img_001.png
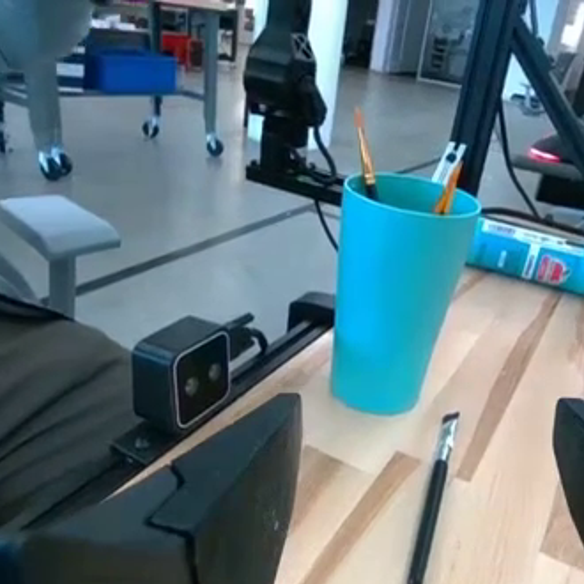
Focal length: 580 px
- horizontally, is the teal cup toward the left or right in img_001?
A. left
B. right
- B
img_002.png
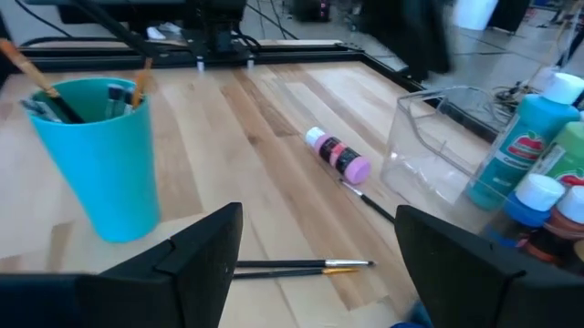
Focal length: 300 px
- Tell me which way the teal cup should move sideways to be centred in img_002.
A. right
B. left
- A
